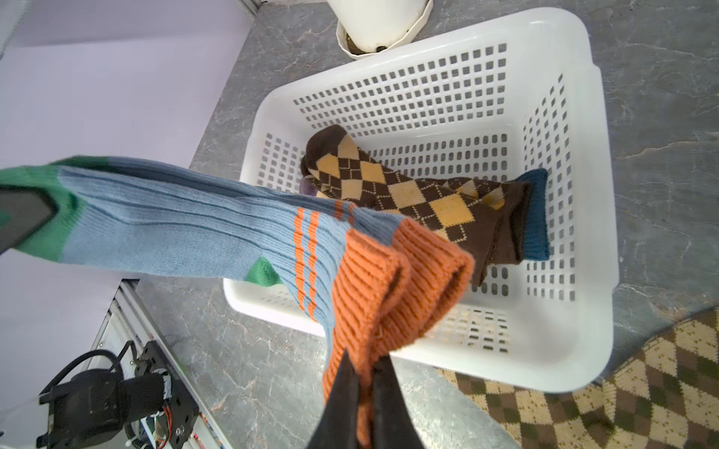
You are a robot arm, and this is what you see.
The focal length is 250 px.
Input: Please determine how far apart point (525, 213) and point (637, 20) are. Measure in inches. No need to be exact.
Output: Just about 9 inches.
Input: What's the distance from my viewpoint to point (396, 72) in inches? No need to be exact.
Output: The camera is 10 inches from point (396, 72).
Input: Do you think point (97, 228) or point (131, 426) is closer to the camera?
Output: Point (97, 228) is nearer.
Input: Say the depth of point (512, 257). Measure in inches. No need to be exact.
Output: 8 inches or so.
